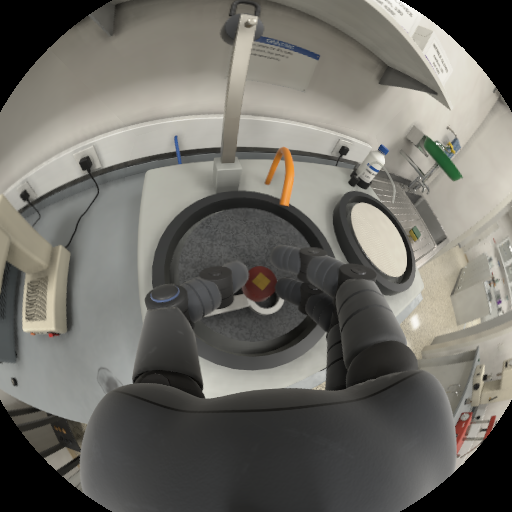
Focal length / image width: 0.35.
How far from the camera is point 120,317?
0.958 ft

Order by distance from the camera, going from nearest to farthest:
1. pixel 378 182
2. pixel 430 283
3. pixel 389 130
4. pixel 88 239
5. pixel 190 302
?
1. pixel 190 302
2. pixel 88 239
3. pixel 389 130
4. pixel 378 182
5. pixel 430 283

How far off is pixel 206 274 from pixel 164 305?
44 mm

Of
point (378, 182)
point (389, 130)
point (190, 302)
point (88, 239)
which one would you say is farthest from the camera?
point (378, 182)

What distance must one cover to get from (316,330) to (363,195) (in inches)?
14.45

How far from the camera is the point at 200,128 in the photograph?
403mm

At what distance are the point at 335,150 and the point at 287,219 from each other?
551 mm

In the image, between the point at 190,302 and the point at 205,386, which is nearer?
the point at 190,302

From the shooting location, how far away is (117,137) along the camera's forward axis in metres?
0.308

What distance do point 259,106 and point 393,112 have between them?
0.649 metres

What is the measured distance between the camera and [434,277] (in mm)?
2040

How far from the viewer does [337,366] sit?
66 millimetres

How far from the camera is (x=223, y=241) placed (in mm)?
244

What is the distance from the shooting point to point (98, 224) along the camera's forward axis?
36.6cm

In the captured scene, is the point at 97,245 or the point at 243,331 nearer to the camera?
the point at 243,331

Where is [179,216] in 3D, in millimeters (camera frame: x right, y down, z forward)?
(-113, -58, 240)

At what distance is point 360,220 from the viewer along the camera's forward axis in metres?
0.339

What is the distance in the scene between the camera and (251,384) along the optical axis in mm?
187

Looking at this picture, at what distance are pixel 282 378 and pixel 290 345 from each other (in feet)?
0.168

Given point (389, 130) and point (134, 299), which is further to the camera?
point (389, 130)

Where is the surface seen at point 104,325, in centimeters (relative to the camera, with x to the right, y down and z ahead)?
(-33.9, 15.6, 27.2)

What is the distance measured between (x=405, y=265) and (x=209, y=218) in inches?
17.40

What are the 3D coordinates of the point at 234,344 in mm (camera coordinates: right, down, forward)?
(-28, 114, 207)
